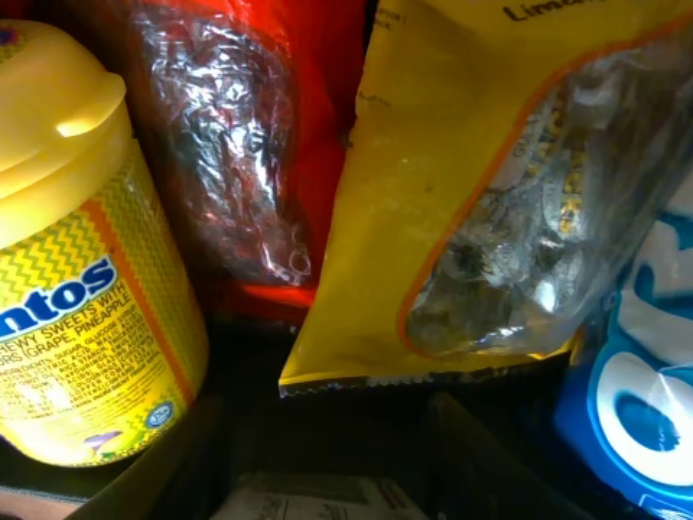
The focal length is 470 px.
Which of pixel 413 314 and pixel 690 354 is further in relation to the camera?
pixel 413 314

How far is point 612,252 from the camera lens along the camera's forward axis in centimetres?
8.9

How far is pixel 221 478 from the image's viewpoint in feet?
0.289

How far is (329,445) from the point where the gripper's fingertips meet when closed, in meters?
0.036

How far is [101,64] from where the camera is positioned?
3.17 inches

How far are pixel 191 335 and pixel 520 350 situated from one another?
0.251 ft

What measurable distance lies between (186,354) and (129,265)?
0.107ft

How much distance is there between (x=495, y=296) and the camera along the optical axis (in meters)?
0.099

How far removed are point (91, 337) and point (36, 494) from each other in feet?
0.197

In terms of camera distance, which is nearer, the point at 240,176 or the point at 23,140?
the point at 23,140

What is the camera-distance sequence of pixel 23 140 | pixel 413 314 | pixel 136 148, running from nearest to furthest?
1. pixel 23 140
2. pixel 136 148
3. pixel 413 314

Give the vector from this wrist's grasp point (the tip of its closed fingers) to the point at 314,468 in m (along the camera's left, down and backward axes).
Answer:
(0.004, 0.020, -0.026)

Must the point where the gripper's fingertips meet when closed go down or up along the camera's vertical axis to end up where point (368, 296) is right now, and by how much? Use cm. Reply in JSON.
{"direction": "up", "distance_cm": 2.6}

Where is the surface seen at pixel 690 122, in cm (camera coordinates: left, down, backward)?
(-5.5, -2.2, -7.7)

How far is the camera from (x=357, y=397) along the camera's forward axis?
0.441 ft

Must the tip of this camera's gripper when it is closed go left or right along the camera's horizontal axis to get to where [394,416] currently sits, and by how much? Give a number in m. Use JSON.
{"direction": "right", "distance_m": 0.018}

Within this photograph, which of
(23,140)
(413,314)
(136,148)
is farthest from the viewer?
(413,314)

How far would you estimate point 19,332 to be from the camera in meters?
0.075

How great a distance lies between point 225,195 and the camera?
3.72 inches

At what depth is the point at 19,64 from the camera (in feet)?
0.218

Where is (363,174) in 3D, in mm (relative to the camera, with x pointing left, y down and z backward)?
(-3, -17, -94)

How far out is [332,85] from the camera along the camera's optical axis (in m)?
0.088

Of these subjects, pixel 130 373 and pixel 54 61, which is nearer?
pixel 54 61

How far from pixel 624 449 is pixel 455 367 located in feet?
0.121

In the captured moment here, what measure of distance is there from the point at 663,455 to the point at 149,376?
0.100m

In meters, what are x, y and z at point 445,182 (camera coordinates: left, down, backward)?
(-0.019, -0.015, -0.090)

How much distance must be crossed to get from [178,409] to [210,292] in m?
0.030
